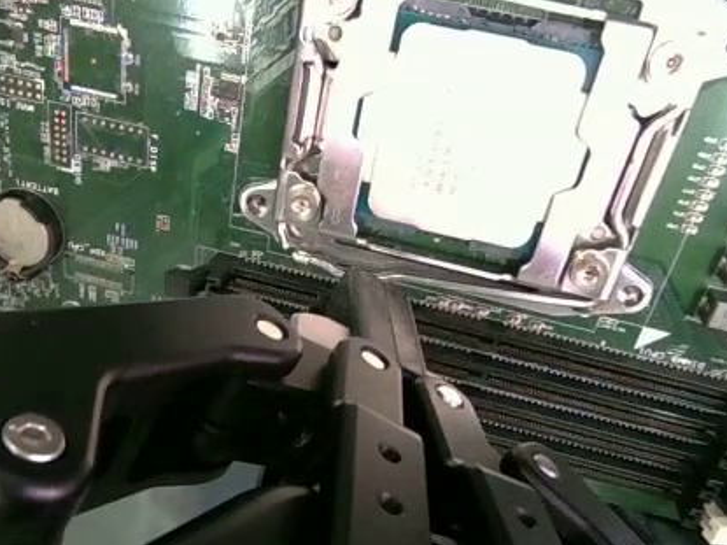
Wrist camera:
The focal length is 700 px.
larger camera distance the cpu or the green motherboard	The green motherboard
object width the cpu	0.048 metres
